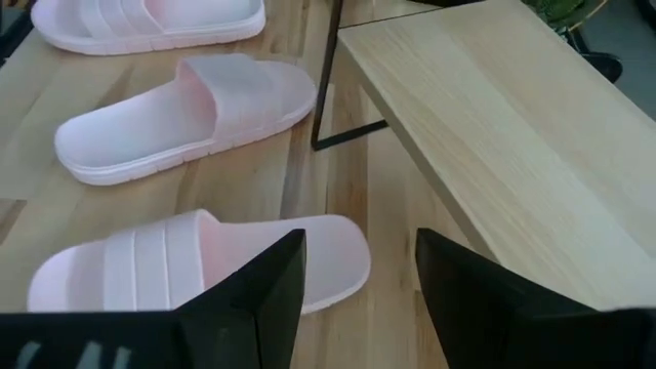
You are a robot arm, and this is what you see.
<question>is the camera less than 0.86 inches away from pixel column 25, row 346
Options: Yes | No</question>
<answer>No</answer>
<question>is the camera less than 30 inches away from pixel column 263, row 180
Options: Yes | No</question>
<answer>Yes</answer>
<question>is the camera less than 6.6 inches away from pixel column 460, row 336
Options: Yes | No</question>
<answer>Yes</answer>
